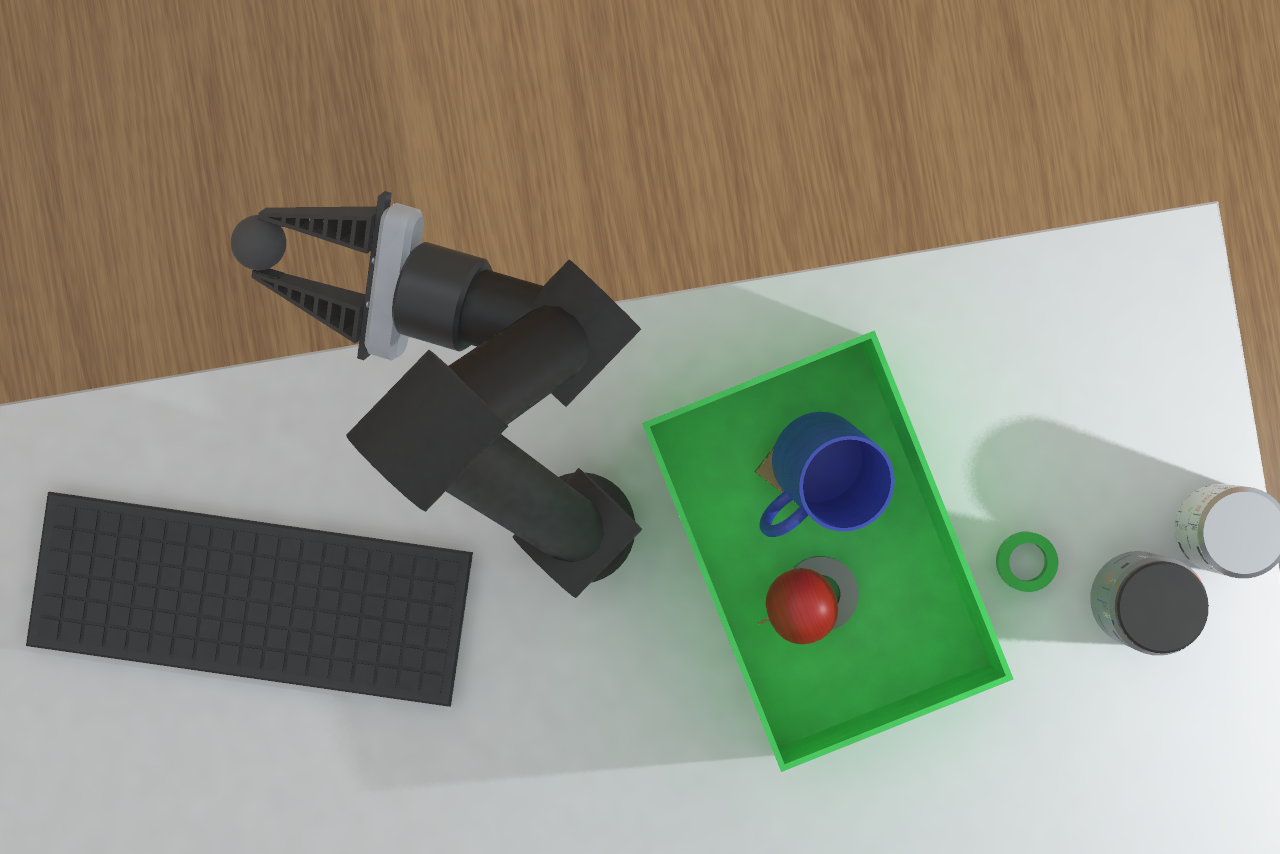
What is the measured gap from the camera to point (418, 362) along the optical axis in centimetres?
189.4

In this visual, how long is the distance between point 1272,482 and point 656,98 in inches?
32.47

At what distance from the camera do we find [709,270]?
11.132 ft

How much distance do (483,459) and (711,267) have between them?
4.827 ft

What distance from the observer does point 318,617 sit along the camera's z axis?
97.95 inches

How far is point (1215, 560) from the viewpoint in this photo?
94.28 inches

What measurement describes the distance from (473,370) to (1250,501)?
760 mm

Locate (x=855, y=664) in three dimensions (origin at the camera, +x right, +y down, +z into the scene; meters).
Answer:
(0.181, 0.199, 2.502)

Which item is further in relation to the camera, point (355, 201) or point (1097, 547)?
point (355, 201)

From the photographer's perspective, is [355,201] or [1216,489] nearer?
[1216,489]

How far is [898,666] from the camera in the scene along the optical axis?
2502 millimetres

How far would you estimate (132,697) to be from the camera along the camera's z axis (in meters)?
2.505

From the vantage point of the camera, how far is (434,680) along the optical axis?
2.488 m

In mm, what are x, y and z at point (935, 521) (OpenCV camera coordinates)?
(244, 78, 2468)

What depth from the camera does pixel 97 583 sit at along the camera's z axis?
2488mm

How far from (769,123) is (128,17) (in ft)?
2.421
